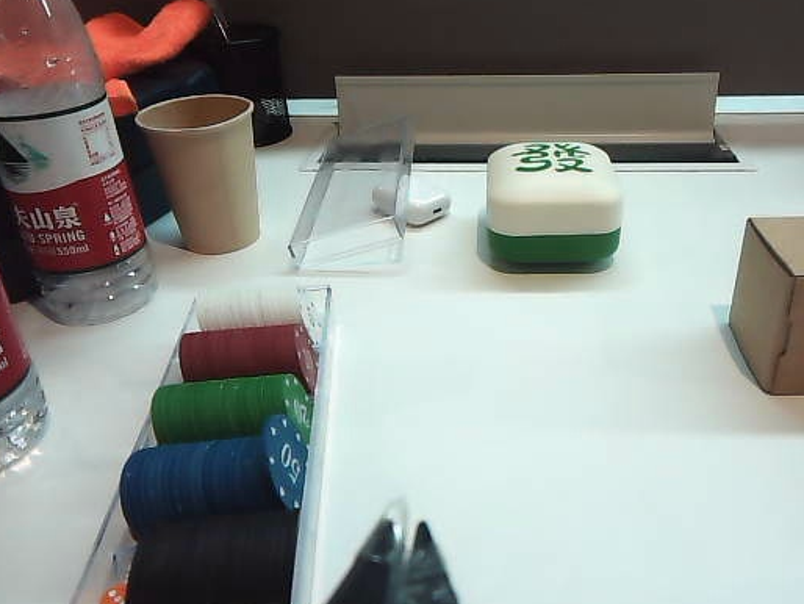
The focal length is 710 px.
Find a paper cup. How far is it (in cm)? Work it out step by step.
Position in the image: (197, 135)
Endpoints: (193, 95), (202, 253)
Size in the image = √((202 − 193)² + (253 − 95)²) = 158 px
Real size ≈ 10.9 cm
Depth = focal length × real size / size in the image = 710 × 10.9 / 158 = 49.0 cm
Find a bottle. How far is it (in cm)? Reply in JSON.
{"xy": [30, 69], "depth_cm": 35.0}
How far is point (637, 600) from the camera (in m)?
0.257
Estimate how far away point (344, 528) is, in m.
0.288
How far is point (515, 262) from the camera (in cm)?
45.9
